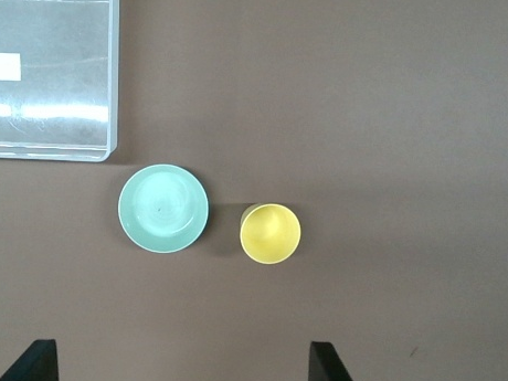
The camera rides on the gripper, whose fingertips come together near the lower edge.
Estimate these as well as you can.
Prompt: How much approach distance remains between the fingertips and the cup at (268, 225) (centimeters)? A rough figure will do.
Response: 43 cm.

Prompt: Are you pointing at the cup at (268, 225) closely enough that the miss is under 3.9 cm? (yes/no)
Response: No.

